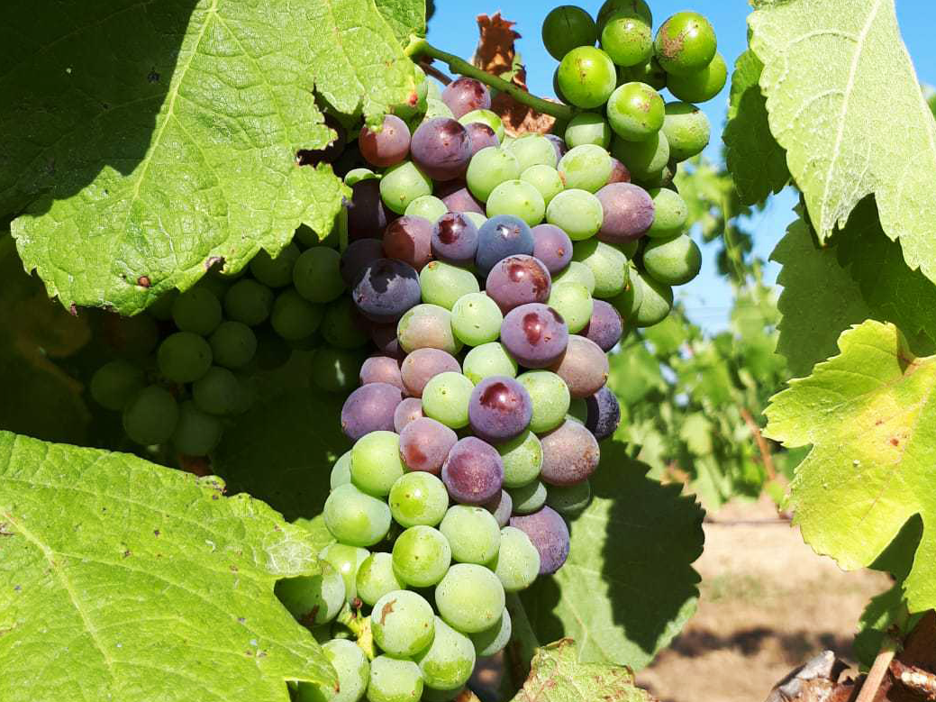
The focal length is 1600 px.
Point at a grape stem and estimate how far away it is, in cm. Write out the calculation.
Position in the image: (486, 79)
Edges: (409, 43), (572, 116)
Apparent size = √((572 − 409)² + (116 − 43)²) = 179 px
True size ≈ 3.4 cm
Distance = focal length × true size ÷ apparent size = 1600 × 3.4 ÷ 179 = 30.4 cm
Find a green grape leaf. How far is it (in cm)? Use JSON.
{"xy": [164, 37], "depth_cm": 25.3}
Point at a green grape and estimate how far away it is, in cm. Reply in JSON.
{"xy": [344, 681], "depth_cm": 25.2}
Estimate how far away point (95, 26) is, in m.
0.251
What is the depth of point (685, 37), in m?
0.290
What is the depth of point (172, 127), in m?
0.248
